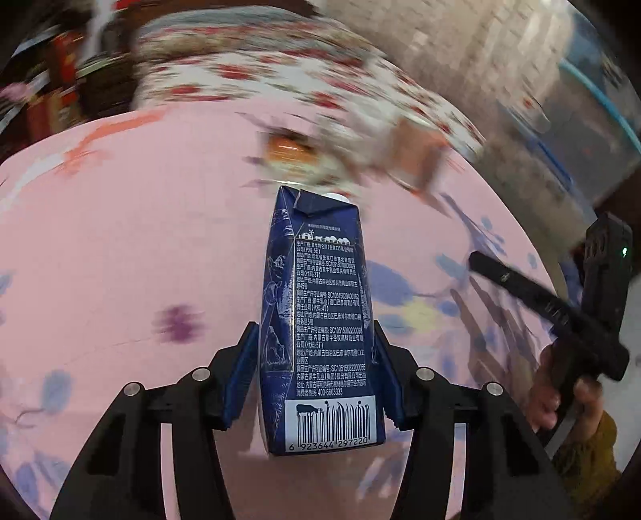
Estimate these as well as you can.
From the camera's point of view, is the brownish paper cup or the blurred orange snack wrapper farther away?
the brownish paper cup

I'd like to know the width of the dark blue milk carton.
47 mm

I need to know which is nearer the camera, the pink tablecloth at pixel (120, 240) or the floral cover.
the pink tablecloth

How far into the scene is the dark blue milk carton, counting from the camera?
94 mm

